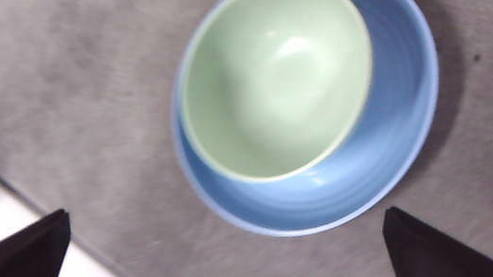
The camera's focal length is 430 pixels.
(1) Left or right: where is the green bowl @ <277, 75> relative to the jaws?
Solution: Right
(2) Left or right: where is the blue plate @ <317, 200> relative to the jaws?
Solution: Right
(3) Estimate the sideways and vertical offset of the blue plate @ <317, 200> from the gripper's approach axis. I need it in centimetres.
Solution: Right 6.2 cm, then down 8.9 cm
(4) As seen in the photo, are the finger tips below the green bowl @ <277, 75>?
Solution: Yes
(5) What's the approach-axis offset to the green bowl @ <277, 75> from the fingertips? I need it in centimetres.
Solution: 21.7 cm
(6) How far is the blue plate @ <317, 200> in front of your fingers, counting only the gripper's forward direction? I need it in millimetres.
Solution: 153 mm
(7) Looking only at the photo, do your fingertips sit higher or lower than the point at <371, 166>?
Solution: Lower
